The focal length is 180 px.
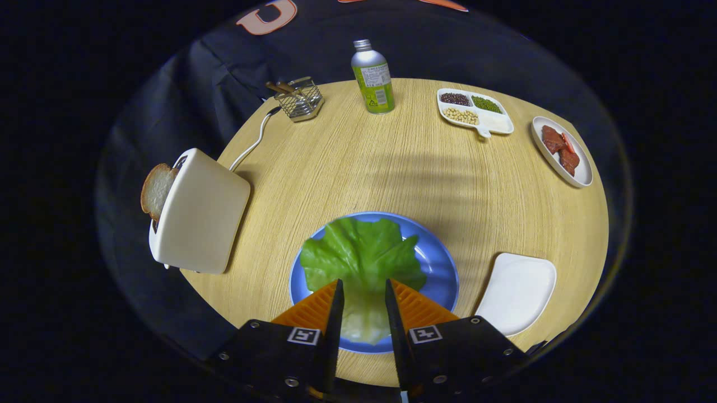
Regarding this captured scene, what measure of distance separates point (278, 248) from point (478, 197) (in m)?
0.324

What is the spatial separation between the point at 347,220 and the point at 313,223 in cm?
7.3

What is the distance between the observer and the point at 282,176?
1.093ft

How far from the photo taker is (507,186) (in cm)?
22.4

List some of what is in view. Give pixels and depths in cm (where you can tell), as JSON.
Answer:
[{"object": "tray", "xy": [518, 294]}, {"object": "plate", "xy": [440, 268], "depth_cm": 19.0}, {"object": "leafy greens", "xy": [361, 254], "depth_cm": 21.0}]

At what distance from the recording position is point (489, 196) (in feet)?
0.746

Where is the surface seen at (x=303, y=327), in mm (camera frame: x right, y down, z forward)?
(-32, 73, 76)

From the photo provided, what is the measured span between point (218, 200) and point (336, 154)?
0.237m

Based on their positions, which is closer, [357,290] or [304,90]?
[357,290]

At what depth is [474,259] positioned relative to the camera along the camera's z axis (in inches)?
7.93

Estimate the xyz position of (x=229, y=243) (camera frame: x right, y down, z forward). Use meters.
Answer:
(-0.256, 0.076, 0.280)

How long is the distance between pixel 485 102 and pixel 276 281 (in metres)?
0.600

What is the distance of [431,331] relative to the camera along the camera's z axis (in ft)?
0.209

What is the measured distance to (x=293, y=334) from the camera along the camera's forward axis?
2.40 inches

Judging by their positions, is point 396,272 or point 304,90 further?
point 304,90

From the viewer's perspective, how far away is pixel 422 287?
0.194 meters

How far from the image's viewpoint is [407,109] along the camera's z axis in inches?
12.99
